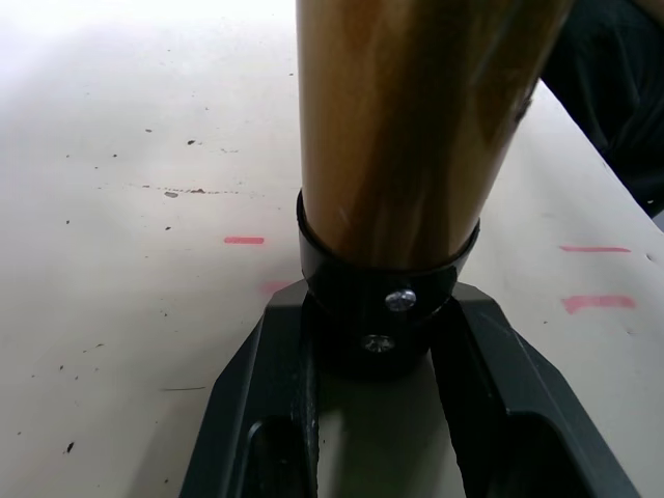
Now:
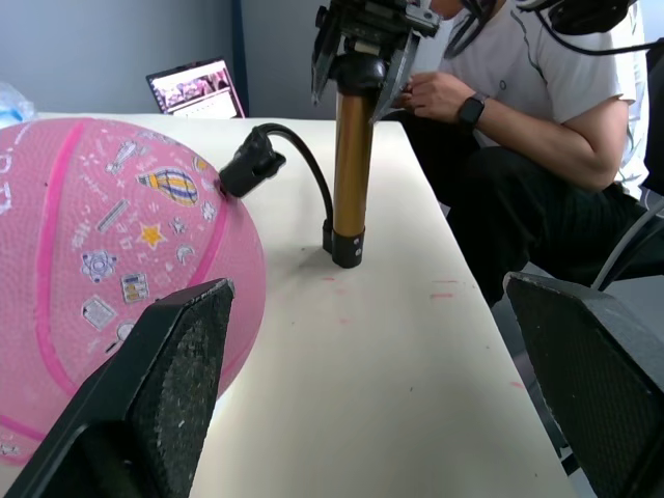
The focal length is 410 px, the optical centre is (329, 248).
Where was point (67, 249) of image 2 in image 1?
out of view
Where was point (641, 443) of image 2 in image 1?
on the gripper
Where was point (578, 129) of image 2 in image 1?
out of view
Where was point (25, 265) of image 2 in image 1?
out of view
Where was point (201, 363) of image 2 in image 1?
on the gripper
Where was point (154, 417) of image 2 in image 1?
on the gripper
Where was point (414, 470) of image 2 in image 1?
out of view
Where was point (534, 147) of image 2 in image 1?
out of view
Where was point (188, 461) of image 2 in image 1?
on the gripper
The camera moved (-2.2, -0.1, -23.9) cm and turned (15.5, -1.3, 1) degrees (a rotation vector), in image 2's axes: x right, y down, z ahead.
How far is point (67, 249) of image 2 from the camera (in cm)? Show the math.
In image 1: out of view, so can't triangulate
Estimated depth ≈ 14.7 cm
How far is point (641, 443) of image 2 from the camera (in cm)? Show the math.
In image 1: it moves with the camera, so can't triangulate
Estimated depth ≈ 6.0 cm
